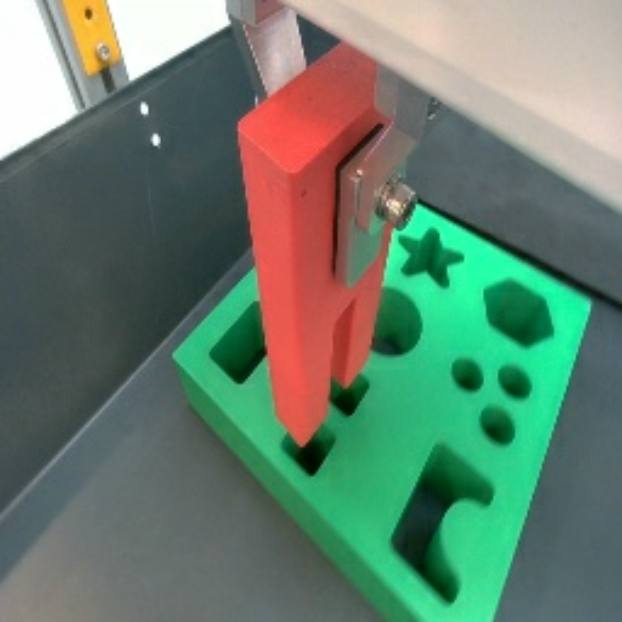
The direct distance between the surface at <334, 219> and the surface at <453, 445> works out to 6.4 inches.
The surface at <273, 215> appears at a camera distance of 4.5 inches.
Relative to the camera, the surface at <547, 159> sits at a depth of 2.7 inches.
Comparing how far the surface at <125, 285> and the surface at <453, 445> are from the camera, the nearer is the surface at <453, 445>.
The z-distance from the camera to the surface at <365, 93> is 4.4 inches.
